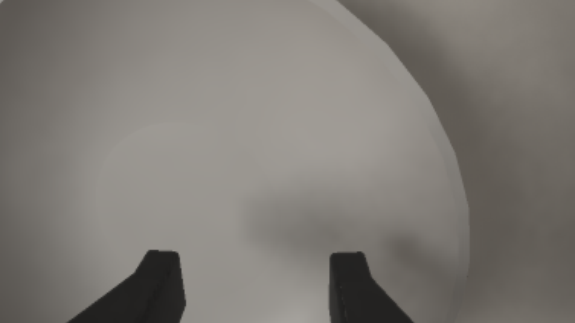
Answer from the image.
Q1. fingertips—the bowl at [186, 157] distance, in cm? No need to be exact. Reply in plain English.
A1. The Euclidean distance from the gripper fingertips to the bowl at [186, 157] is 5cm.

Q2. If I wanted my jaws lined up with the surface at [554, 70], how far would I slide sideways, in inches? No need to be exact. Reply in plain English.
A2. The side offset from the fingertips to the surface at [554, 70] works out to 4in to the right.

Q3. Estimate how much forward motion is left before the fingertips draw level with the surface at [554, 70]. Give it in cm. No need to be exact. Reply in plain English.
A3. The remaining forward travel before the fingers are even with the surface at [554, 70] is 4cm.

